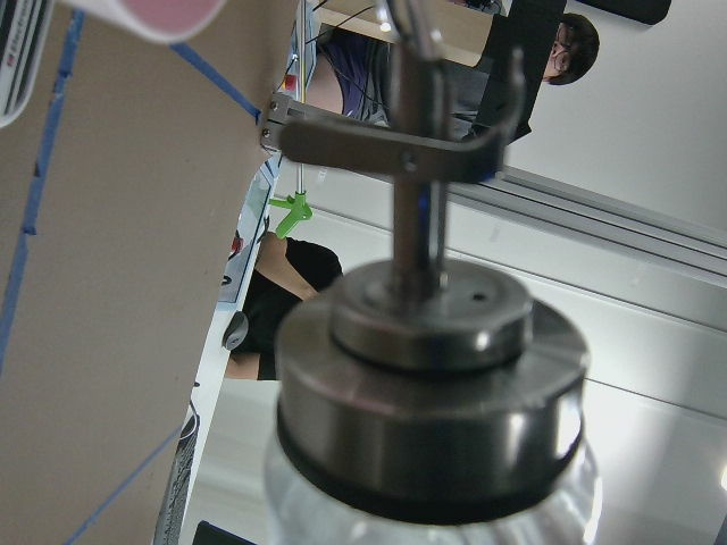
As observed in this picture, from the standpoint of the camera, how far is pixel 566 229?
0.629 metres

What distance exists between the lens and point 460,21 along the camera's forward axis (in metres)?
1.219

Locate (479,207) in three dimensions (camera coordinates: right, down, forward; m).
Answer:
(0.137, -0.076, 0.628)

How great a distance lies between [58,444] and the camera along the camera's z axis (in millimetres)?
361

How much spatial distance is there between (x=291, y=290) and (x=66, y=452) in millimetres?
1226

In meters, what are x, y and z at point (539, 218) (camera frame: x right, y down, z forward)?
(0.208, -0.062, 0.628)

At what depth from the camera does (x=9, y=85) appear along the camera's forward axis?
19.3 cm

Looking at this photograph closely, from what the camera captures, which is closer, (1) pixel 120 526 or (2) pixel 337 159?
(2) pixel 337 159

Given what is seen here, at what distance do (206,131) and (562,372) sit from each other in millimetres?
378

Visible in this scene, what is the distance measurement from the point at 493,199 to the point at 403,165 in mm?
478

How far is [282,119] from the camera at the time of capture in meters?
0.619

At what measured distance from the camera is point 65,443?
14.59 inches

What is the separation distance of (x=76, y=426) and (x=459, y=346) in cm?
33.2

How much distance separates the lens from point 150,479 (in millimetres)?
619

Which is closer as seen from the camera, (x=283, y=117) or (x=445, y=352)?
(x=445, y=352)

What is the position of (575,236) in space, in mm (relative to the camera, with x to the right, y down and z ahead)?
(252, -41, 630)

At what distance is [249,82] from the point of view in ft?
1.754

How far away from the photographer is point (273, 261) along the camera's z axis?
159.5cm

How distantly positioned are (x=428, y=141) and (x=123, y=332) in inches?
13.27

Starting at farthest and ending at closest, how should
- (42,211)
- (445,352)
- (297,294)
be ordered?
(297,294), (42,211), (445,352)

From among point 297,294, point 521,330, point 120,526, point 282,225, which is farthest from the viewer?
point 297,294

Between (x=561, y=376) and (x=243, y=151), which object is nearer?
(x=561, y=376)

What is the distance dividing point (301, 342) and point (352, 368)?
0.029 meters
